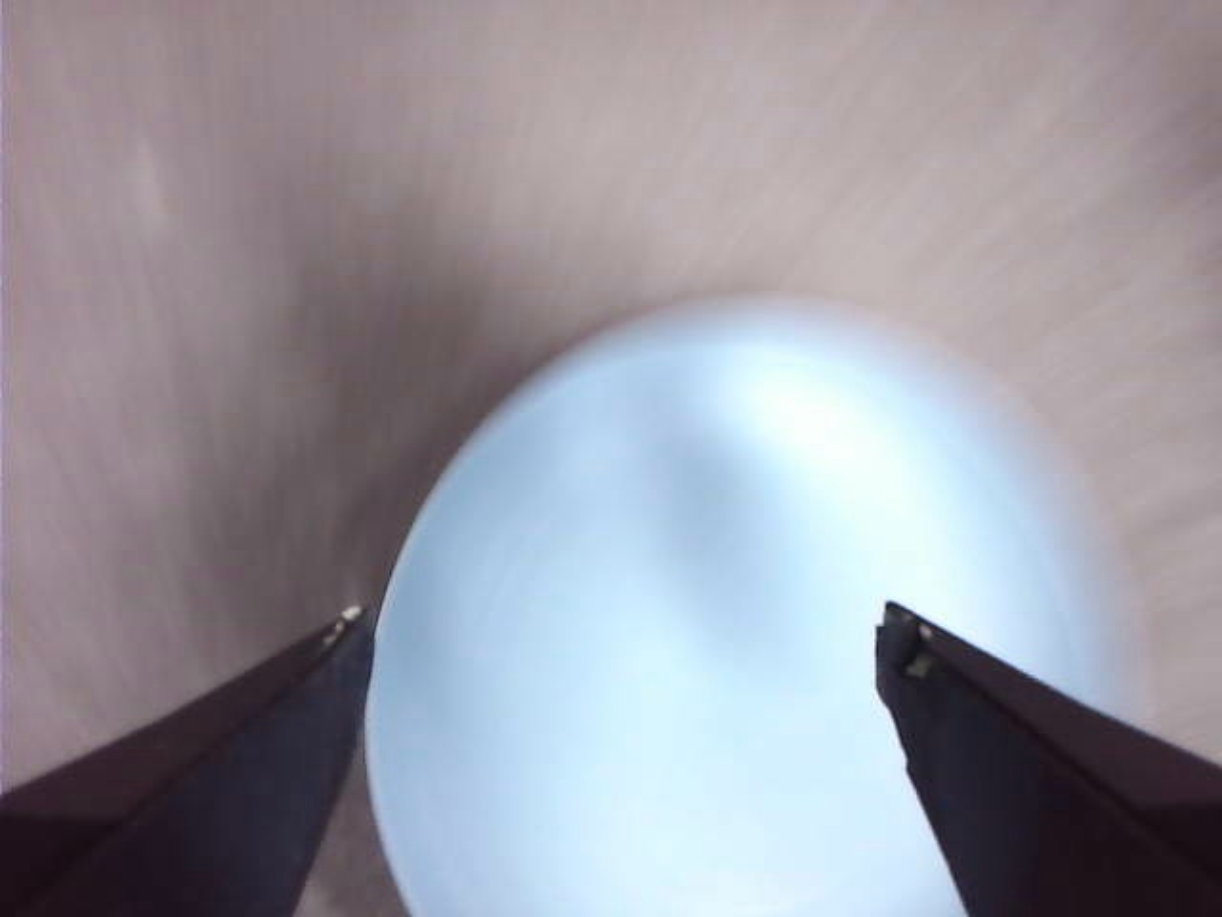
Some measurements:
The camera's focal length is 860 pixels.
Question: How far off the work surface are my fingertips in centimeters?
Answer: 14.0 cm.

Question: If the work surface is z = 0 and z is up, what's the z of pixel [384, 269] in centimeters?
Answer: 0.0 cm.

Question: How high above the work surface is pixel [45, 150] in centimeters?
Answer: 0.0 cm.

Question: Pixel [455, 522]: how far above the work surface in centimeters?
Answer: 2.7 cm.

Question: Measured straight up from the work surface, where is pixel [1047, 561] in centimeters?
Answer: 1.6 cm.

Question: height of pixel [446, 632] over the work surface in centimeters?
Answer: 1.6 cm.

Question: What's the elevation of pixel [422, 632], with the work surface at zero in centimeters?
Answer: 2.2 cm.

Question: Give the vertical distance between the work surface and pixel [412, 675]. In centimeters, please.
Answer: 2.2 cm.

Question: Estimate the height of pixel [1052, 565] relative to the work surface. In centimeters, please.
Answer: 1.5 cm.

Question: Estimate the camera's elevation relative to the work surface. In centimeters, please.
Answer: 27.5 cm.

